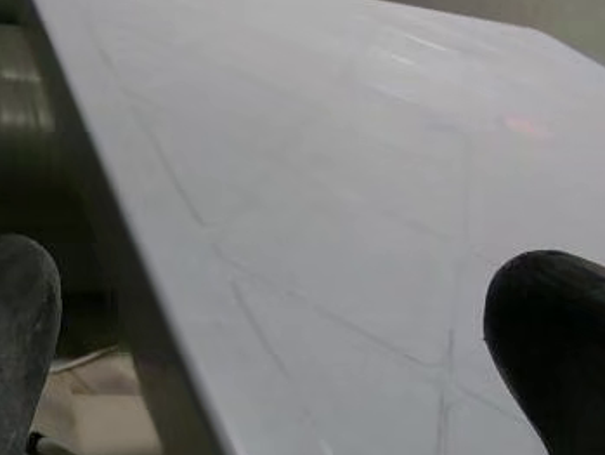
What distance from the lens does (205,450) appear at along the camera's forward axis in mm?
218

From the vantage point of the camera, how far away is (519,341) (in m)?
0.100

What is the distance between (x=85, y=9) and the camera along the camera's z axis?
1.814 feet

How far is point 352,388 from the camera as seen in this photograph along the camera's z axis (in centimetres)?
25.3

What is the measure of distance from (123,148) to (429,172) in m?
0.198

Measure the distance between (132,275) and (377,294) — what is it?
0.105 metres

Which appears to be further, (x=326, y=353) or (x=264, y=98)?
(x=264, y=98)

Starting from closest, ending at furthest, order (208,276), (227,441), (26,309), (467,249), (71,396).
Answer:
1. (26,309)
2. (227,441)
3. (208,276)
4. (467,249)
5. (71,396)

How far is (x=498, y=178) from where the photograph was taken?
49.0 cm

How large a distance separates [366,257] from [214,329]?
0.105 metres

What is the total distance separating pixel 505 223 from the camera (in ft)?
1.390

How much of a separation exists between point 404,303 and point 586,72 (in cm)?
68.5

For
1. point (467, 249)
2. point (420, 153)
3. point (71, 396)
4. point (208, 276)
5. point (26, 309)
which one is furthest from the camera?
point (71, 396)

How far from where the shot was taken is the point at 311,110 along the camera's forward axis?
0.496m

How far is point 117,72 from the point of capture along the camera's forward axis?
1.484 feet

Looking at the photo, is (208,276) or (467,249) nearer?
(208,276)

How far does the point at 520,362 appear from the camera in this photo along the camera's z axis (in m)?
0.099

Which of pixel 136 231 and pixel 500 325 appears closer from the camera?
pixel 500 325

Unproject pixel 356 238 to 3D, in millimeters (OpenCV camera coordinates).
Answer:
(26, 5, 351)

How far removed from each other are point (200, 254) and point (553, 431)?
0.713 ft

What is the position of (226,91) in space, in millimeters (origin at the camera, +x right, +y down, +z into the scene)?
(-53, -94, 482)

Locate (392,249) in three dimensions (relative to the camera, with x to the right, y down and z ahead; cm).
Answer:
(4.3, 1.0, 35.3)

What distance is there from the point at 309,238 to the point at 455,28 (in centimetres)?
62.8
